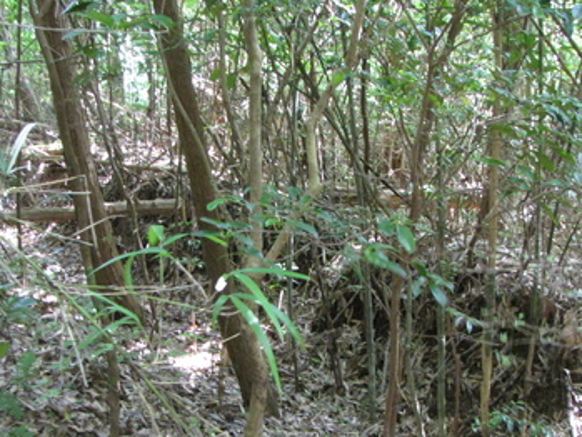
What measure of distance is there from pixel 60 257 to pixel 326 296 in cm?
276

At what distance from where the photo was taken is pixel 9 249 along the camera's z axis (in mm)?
1921

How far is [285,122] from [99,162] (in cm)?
202

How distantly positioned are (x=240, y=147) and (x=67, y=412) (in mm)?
1744

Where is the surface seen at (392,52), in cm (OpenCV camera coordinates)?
(44, -71, 312)

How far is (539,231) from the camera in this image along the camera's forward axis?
4286mm

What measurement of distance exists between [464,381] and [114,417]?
2493 mm

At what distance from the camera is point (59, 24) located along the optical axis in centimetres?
330

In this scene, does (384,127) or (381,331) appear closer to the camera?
(381,331)

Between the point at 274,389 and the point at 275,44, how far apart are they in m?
2.12

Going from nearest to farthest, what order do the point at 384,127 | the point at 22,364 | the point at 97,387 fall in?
the point at 22,364, the point at 97,387, the point at 384,127

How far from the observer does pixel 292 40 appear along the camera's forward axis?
3748mm

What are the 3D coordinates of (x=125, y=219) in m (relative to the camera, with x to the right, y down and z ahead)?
(-1.38, 0.01, 5.85)

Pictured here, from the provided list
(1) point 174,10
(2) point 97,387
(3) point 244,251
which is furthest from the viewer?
(2) point 97,387

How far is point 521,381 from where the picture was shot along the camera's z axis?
4364 millimetres

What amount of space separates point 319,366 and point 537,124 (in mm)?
2856

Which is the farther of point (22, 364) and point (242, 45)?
point (242, 45)

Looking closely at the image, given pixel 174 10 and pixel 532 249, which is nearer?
pixel 174 10

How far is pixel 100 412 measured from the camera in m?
3.63

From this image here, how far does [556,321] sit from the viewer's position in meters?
4.13

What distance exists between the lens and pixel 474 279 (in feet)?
15.1

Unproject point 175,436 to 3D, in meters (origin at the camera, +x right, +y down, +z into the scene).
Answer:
(-0.62, 1.17, 3.65)

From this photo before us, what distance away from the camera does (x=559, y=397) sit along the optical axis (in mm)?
4284
